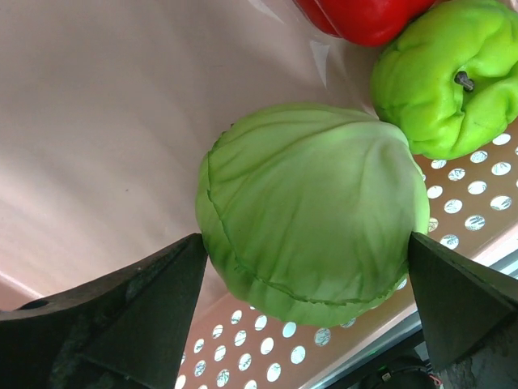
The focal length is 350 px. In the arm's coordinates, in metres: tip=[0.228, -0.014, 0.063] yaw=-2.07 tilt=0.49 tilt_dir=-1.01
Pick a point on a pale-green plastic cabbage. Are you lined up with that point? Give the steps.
Pale-green plastic cabbage: pixel (312, 198)
Where the gripper would land: (304, 241)
Error right in the picture ≈ -0.002 m
Error up in the picture ≈ 0.029 m
Picture right, in the arm's axes = (cos(yaw), sin(yaw)) = (cos(-2.07), sin(-2.07)) = (-0.479, -0.878)
Picture up, in the arm's axes = (-sin(yaw), cos(yaw)) = (0.878, -0.479)
Move = error right × picture right + error up × picture up = -0.002 × (-0.479, -0.878) + 0.029 × (0.878, -0.479) = (0.026, -0.012) m
Goal = tip + move = (0.228, -0.014) + (0.026, -0.012) = (0.254, -0.026) m
Length of the move = √(0.026² + (-0.012)²) = 0.029 m
Lined up (within 0.02 m)? 0.029 ≥ 0.02, so no
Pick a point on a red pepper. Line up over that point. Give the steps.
Red pepper: pixel (367, 22)
Where the gripper would land: (304, 241)
Error right in the picture ≈ 0.028 m
Error up in the picture ≈ 0.084 m
Picture right, in the arm's axes = (cos(yaw), sin(yaw)) = (cos(-2.07), sin(-2.07)) = (-0.479, -0.878)
Picture up, in the arm's axes = (-sin(yaw), cos(yaw)) = (0.878, -0.479)
Move = error right × picture right + error up × picture up = 0.028 × (-0.479, -0.878) + 0.084 × (0.878, -0.479) = (0.060, -0.065) m
Goal = tip + move = (0.228, -0.014) + (0.060, -0.065) = (0.288, -0.079) m
Length of the move = √(0.060² + (-0.065)²) = 0.088 m
Lined up before moving (within 0.02 m)? 0.088 ≥ 0.02, so no
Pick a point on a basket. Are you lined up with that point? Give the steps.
Basket: pixel (109, 84)
Where the gripper would land: (304, 241)
Error right in the picture ≈ -0.075 m
Error up in the picture ≈ 0.060 m
Picture right, in the arm's axes = (cos(yaw), sin(yaw)) = (cos(-2.07), sin(-2.07)) = (-0.479, -0.878)
Picture up, in the arm's axes = (-sin(yaw), cos(yaw)) = (0.878, -0.479)
Move = error right × picture right + error up × picture up = -0.075 × (-0.479, -0.878) + 0.060 × (0.878, -0.479) = (0.089, 0.037) m
Goal = tip + move = (0.228, -0.014) + (0.089, 0.037) = (0.317, 0.023) m
Length of the move = √(0.089² + 0.037²) = 0.096 m
Lined up (within 0.02 m)? 0.096 ≥ 0.02, so no
